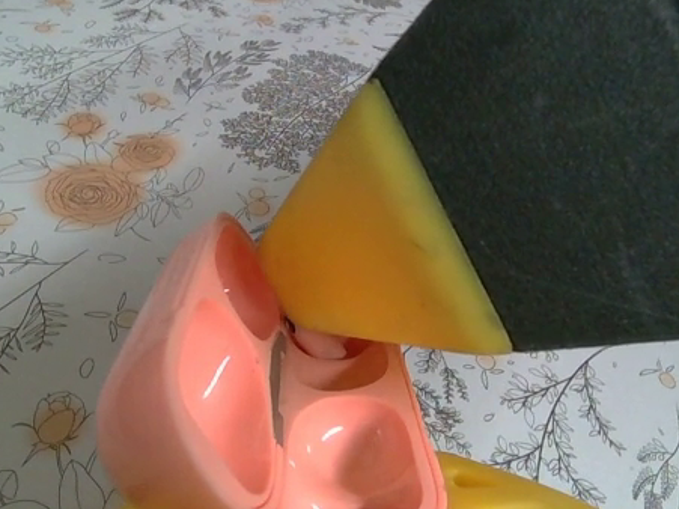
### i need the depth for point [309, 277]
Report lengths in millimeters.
Roughly 82 millimeters.

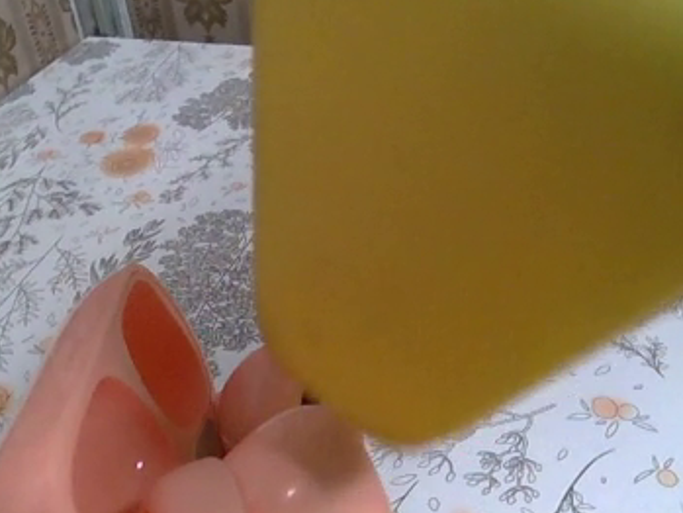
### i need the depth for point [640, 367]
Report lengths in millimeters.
Roughly 368 millimeters.

